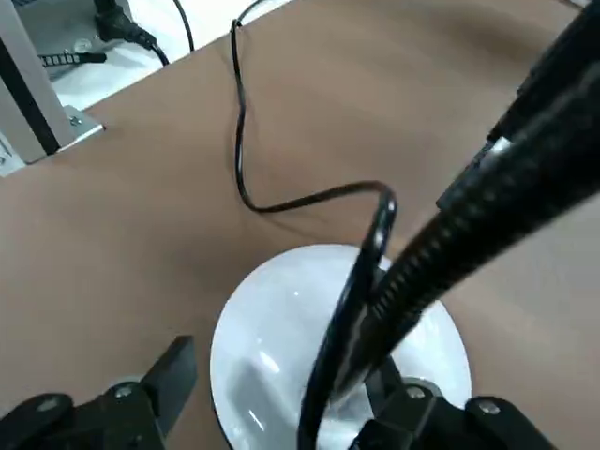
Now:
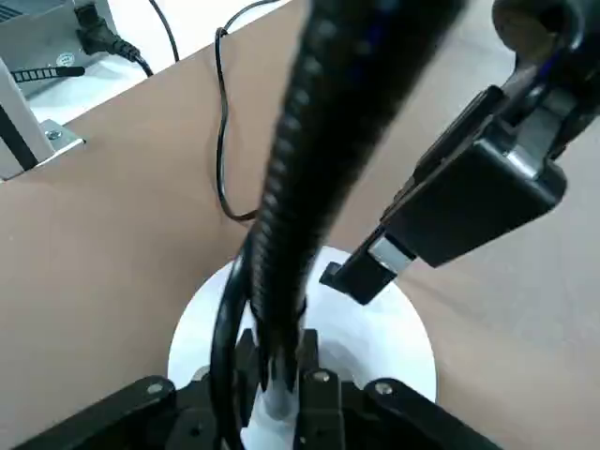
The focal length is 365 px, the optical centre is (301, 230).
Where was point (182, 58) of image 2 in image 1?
[197, 48]
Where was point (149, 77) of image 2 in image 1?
[165, 66]
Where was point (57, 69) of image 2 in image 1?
[75, 56]
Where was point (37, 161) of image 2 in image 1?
[60, 146]
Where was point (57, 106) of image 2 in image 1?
[74, 92]
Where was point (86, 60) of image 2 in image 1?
[102, 47]
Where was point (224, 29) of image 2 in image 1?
[238, 21]
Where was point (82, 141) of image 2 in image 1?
[102, 127]
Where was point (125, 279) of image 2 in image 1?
[149, 264]
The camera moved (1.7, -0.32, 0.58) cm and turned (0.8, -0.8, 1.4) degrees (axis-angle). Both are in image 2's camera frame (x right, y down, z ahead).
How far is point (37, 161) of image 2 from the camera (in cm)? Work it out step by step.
Same point in image 1: (60, 146)
Lens distortion: small
Corrected for the turn = (60, 146) rotated by (-0.8, 0.8, -1.4) degrees = (66, 158)
Shift in x = 66 - 37 = 29 px
Pixels from centre = 66 - 301 = -235 px
Depth = (focal length · move right - pixels from centre · move ahead) / shift = (365 · 1.7 - (-235) · 0.58) / 29 = (620.5 - (-136.3)) / 29 = 756.8 / 29 = 26.1 cm
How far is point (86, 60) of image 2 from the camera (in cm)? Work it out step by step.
Same point in image 1: (102, 47)
Lens distortion: small
Corrected for the turn = (102, 47) rotated by (-0.8, 0.8, -1.4) degrees = (106, 59)
Shift in x = 106 - 86 = 20 px
Pixels from centre = 106 - 301 = -195 px
Depth = (focal length · move right - pixels from centre · move ahead) / shift = (365 · 1.7 - (-195) · 0.58) / 20 = (620.5 - (-113.1)) / 20 = 733.6 / 20 = 36.7 cm
